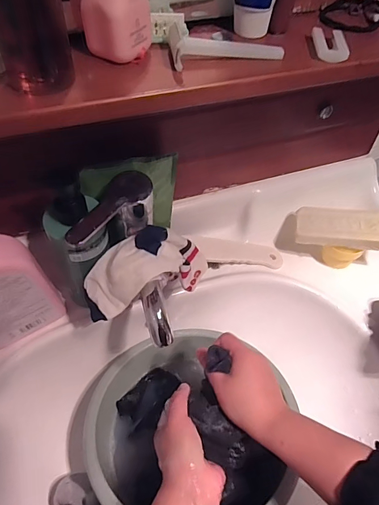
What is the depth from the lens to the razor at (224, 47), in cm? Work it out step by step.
Edge pixels: (173, 61), (283, 48)
Real size parallel to the image plane: about 8.9 cm
Apparent size = sqrt((283 - 173)^2 + (61 - 48)^2) = 111 px
Focal length: about 380 px
Depth = focal length * real size / apparent size = 380 * 8.9 / 111 = 30.5 cm
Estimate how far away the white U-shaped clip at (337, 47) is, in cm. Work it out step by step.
Edge pixels: (313, 45), (348, 45)
Real size parallel to the image plane: about 3.0 cm
Apparent size = 348 - 313 = 35 px
Depth = focal length * real size / apparent size = 380 * 3.0 / 35 = 32.6 cm
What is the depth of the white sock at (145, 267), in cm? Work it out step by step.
Edge pixels: (83, 288), (198, 248)
Real size parallel to the image plane: about 12.9 cm
Apparent size = sqrt((198 - 83)^2 + (288 - 248)^2) = 122 px
Depth = focal length * real size / apparent size = 380 * 12.9 / 122 = 40.2 cm
